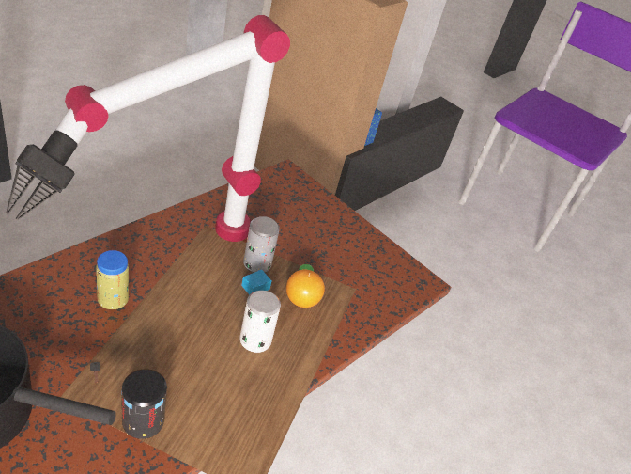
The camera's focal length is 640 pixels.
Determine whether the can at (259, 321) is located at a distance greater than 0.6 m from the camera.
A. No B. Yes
B.
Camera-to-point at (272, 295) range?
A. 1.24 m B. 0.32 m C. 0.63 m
A.
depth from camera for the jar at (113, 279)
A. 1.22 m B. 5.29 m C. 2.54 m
A.
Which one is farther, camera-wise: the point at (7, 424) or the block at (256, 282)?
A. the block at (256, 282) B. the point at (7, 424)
A.
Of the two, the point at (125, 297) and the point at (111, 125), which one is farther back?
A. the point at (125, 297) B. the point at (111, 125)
B.
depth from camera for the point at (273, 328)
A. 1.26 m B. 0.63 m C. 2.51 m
A.
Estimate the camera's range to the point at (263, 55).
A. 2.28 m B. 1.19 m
B.
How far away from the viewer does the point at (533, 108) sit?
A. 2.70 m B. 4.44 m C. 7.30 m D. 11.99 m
A.
